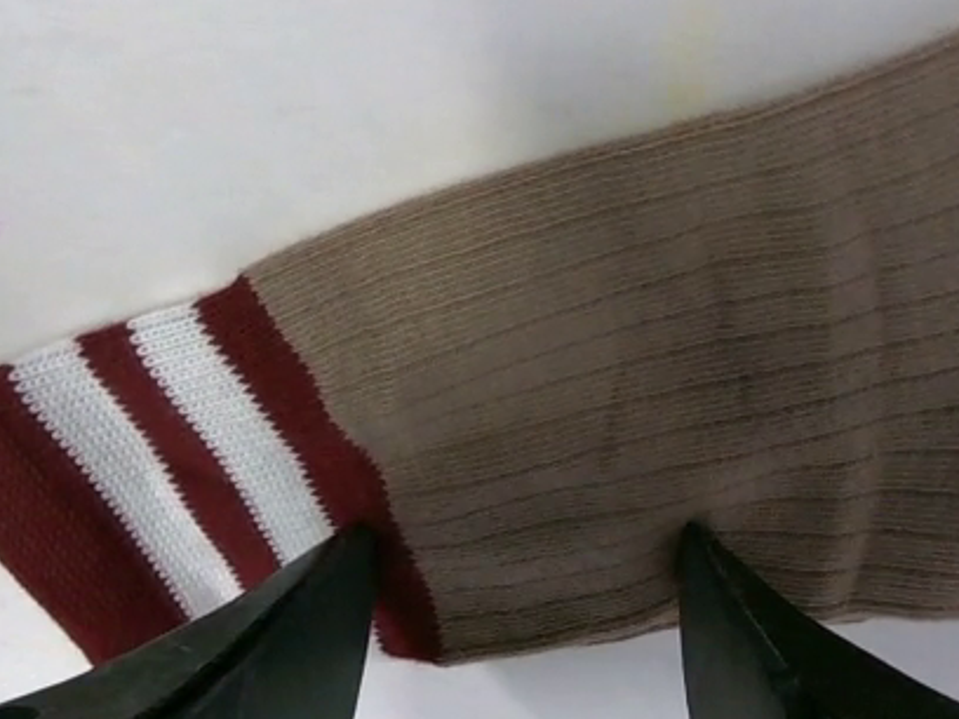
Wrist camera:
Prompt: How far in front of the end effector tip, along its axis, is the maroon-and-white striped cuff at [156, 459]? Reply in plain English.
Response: The along-axis distance from the fingertips to the maroon-and-white striped cuff at [156, 459] works out to 0.2 inches.

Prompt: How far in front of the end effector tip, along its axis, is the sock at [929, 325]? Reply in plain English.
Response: The along-axis distance from the fingertips to the sock at [929, 325] works out to 0.3 inches.

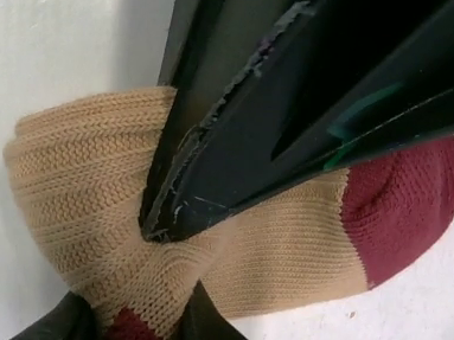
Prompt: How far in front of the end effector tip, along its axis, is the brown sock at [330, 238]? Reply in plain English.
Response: The along-axis distance from the fingertips to the brown sock at [330, 238] works out to 0.3 inches.

